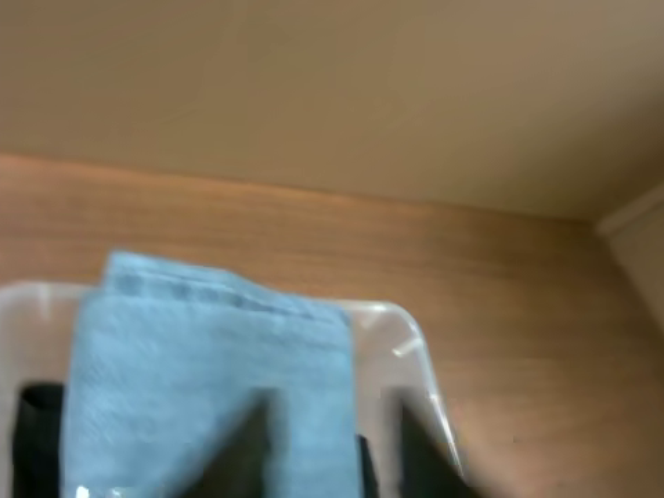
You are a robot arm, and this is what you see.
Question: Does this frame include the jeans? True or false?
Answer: True.

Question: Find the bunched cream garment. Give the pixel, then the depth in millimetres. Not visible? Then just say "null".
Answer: null

